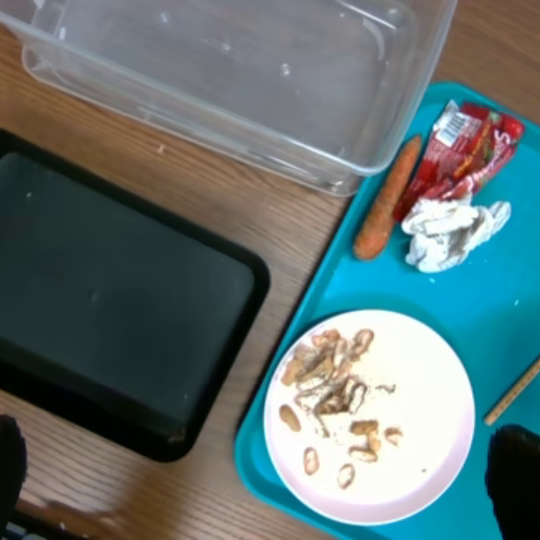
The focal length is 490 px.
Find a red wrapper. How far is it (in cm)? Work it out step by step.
Position in the image: (471, 147)
Edge pixels: (425, 155), (485, 182)
Apparent size = sqrt((485 - 425)^2 + (182 - 155)^2) = 66 px
Actual size: about 5.8 cm
Depth = focal length * actual size / apparent size = 490 * 5.8 / 66 = 43.1 cm
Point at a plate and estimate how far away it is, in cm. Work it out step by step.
Position in the image: (411, 360)
Edge pixels: (264, 417), (473, 417)
Apparent size = 473 - 264 = 209 px
Actual size: about 18.4 cm
Depth = focal length * actual size / apparent size = 490 * 18.4 / 209 = 43.1 cm
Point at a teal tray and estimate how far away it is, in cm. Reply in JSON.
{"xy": [501, 302], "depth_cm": 45.3}
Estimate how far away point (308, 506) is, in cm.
41.7
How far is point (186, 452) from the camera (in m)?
0.422
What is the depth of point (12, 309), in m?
0.417
